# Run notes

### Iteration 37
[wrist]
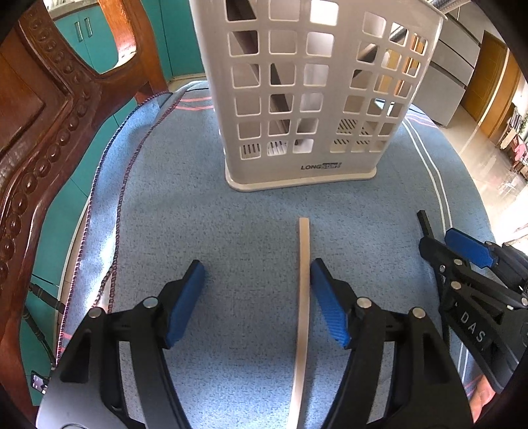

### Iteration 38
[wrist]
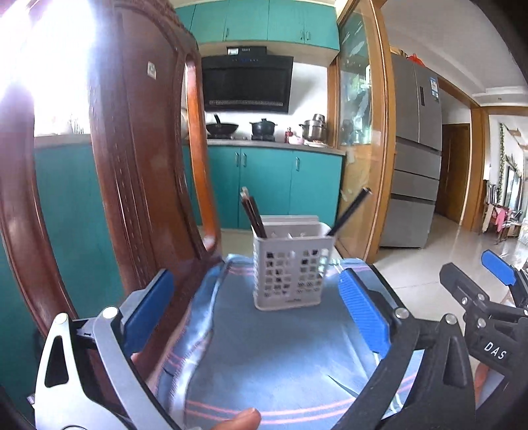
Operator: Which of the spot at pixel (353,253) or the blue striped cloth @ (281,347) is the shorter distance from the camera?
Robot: the blue striped cloth @ (281,347)
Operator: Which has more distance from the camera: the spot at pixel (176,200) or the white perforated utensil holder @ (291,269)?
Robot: the white perforated utensil holder @ (291,269)
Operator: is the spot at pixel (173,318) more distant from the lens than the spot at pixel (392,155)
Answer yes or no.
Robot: no
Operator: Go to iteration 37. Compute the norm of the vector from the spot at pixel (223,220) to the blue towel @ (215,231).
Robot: approximately 1.0 centimetres
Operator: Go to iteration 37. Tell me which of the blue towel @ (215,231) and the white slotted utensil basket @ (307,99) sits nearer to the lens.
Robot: the white slotted utensil basket
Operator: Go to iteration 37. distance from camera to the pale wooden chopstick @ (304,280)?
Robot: approximately 12.1 centimetres
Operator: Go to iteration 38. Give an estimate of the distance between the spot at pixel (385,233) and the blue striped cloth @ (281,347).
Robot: approximately 173.8 centimetres
